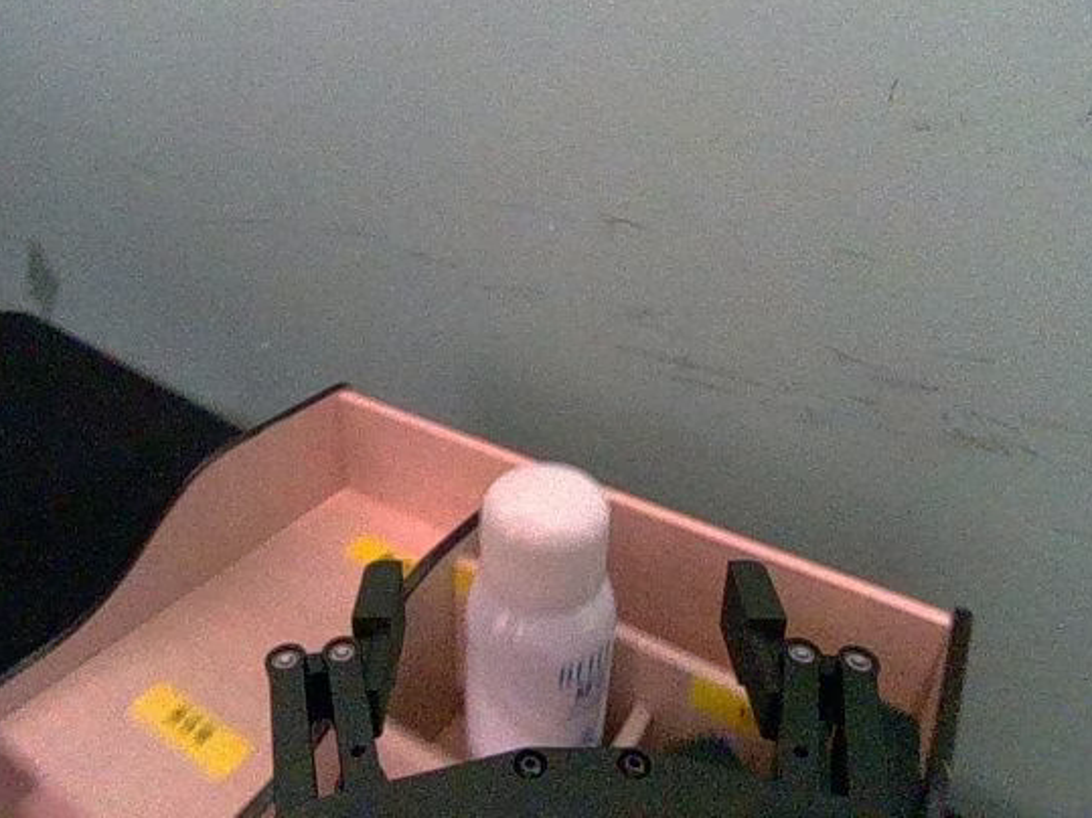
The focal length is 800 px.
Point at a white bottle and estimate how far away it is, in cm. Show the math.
Position in the image: (539, 610)
Edge pixels: (466, 610), (614, 610)
Size in pixels = 614 - 466 = 148 px
Actual size: about 4.2 cm
Distance = focal length * actual size / size in pixels = 800 * 4.2 / 148 = 22.7 cm
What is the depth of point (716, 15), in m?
0.300
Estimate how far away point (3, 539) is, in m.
0.480
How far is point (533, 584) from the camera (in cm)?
21.0
